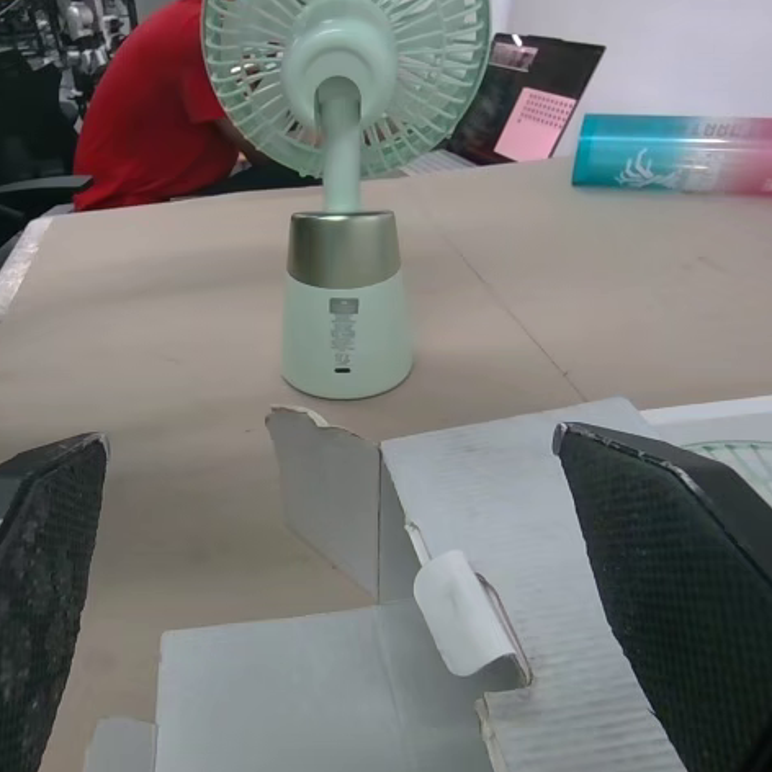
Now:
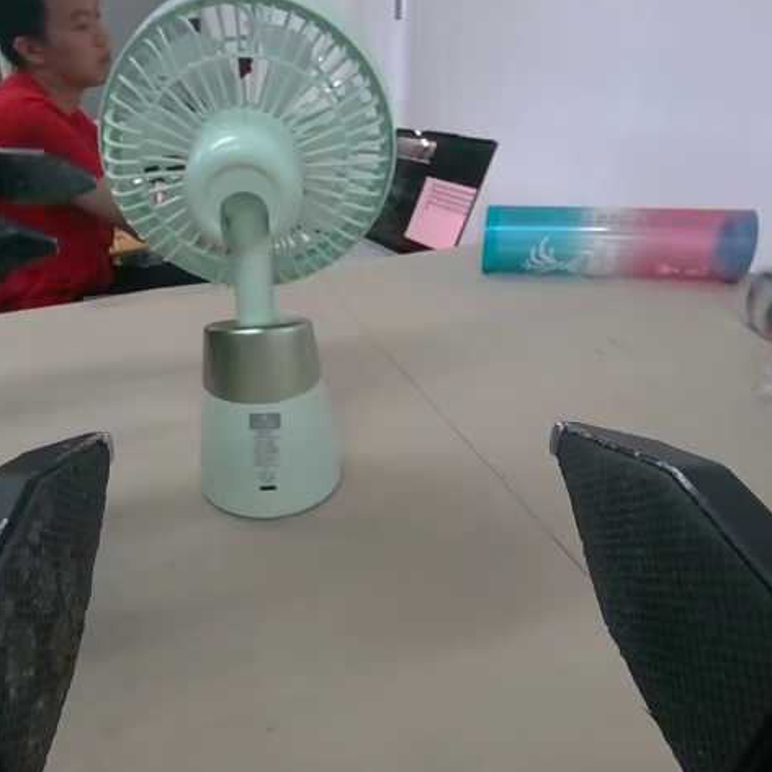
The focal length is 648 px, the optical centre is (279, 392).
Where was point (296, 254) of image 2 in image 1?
[385, 147]
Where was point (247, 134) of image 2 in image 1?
[346, 17]
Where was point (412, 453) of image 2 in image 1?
[483, 351]
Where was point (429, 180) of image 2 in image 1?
[525, 91]
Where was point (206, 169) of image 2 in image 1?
[304, 52]
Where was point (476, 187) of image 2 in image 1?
[576, 97]
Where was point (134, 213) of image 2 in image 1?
[231, 100]
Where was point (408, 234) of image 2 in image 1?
[497, 149]
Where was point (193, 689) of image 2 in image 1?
[269, 530]
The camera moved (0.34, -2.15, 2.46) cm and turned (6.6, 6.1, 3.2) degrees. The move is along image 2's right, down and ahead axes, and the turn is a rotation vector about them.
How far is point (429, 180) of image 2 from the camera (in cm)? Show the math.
Same point in image 1: (525, 91)
Lens distortion: small
Corrected for the turn = (525, 91) rotated by (-6.6, -6.1, -3.2) degrees = (426, 175)
Shift in y = 175 - 180 = -5 px, too small to triangulate
Depth ≈ 102.4 cm
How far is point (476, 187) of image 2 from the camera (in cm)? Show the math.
Same point in image 1: (576, 97)
Lens distortion: small
Corrected for the turn = (576, 97) rotated by (-6.6, -6.1, -3.2) degrees = (472, 180)
Shift in y = 180 - 187 = -7 px, too small to triangulate
Depth ≈ 93.7 cm
